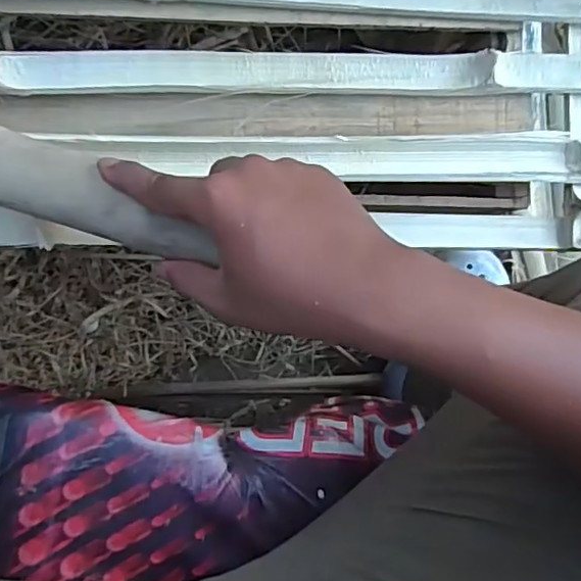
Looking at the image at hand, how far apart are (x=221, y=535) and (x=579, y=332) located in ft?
1.167

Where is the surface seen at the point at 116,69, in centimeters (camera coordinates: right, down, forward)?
(-12.4, -15.9, 40.4)

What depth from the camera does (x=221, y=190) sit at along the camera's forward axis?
28.0 cm

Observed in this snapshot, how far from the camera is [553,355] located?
0.889 feet

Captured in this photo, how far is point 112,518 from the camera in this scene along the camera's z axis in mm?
506

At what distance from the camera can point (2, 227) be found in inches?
15.21

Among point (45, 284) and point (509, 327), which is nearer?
point (509, 327)

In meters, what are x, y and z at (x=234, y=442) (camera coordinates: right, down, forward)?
(-0.050, 0.128, 0.546)

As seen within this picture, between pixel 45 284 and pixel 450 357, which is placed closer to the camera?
pixel 450 357

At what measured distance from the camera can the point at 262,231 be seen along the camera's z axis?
0.277m

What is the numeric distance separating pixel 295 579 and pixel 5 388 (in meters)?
0.282

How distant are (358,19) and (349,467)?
1.235 feet

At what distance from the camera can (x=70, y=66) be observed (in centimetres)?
40.1

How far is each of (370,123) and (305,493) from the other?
12.41 inches

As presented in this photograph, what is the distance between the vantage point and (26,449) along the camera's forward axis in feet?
1.621

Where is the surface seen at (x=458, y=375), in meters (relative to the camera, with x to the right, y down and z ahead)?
(0.074, 0.034, 0.271)

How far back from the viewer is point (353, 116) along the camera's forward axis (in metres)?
0.439

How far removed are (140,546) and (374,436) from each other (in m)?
0.220

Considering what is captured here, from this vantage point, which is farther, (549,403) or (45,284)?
(45,284)

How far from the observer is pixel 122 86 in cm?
40.9

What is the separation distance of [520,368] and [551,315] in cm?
3.1
